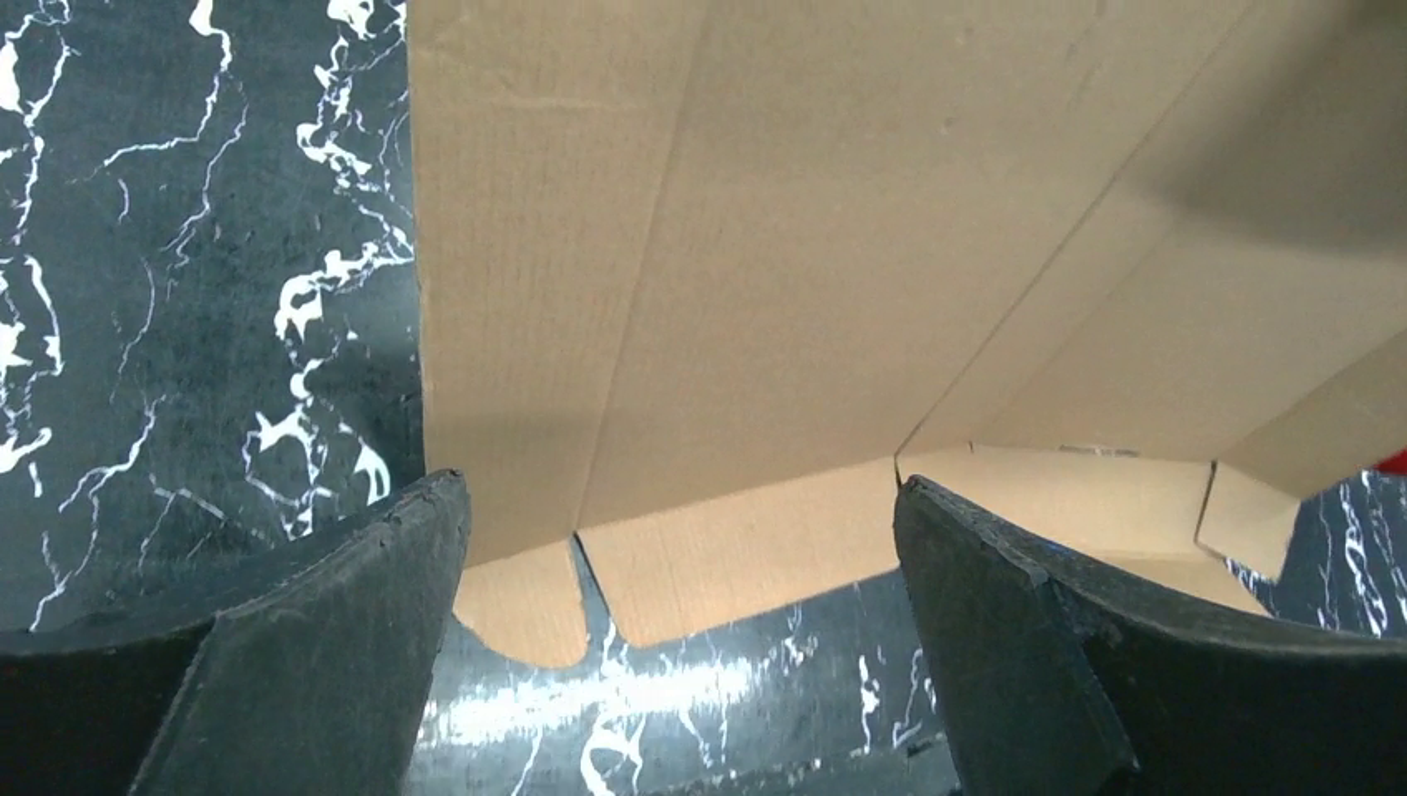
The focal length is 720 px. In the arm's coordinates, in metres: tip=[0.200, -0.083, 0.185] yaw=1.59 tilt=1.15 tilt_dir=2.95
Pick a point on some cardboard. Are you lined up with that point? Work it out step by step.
Cardboard: at (847, 244)
Spot straight below the gripper: (523, 530)
Gap right in the image ≈ 0.072 m
Gap up in the image ≈ 0.084 m
Image right, in the arm's axes = (cos(yaw), sin(yaw)) = (cos(1.59), sin(1.59)) = (-0.019, 1.000)
Image up, in the arm's axes = (-sin(yaw), cos(yaw)) = (-1.000, -0.019)
Move = gap right × image right + gap up × image up = 0.072 × (-0.019, 1.000) + 0.084 × (-1.000, -0.019) = (-0.085, 0.070) m
Target = tip + move = (0.200, -0.083) + (-0.085, 0.070) = (0.115, -0.013) m
Length of the move = √((-0.085)² + 0.070²) = 0.110 m
Lined up (within 0.02 m)? 0.110 ≥ 0.02, so no
